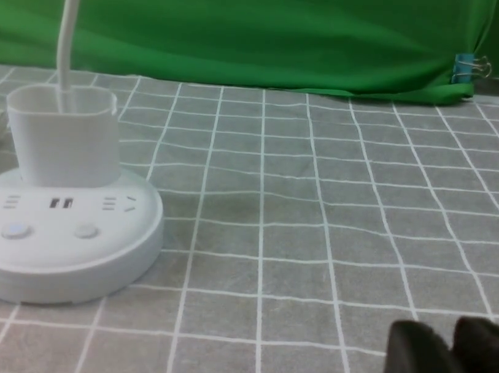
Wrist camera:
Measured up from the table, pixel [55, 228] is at 3.1 centimetres.
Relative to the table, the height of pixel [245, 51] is 3.8 centimetres.
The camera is 24.9 centimetres above the table.
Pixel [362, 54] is 4.8 centimetres above the table.
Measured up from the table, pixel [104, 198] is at 3.0 centimetres.
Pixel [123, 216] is 3.1 centimetres above the table.
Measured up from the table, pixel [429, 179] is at 0.0 centimetres.
